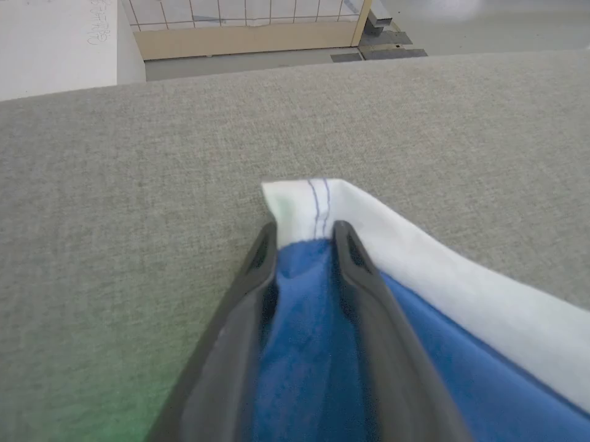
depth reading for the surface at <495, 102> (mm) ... 158
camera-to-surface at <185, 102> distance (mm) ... 134
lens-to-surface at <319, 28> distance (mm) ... 622
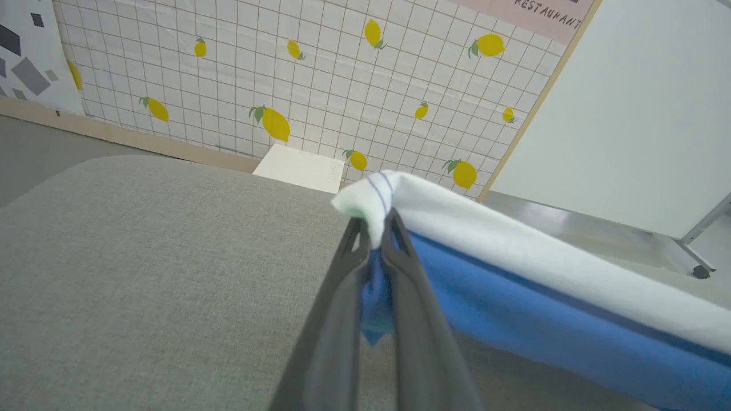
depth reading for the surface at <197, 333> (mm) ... 193
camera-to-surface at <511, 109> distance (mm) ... 761
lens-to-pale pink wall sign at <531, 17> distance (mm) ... 637
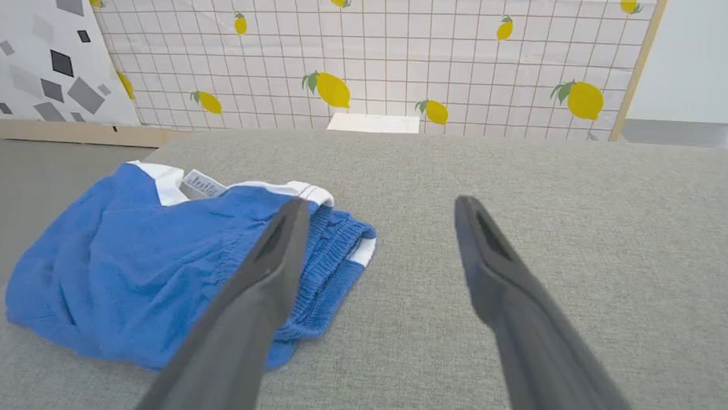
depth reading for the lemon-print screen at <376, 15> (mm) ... 817
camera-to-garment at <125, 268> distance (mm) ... 228
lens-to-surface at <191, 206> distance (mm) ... 279
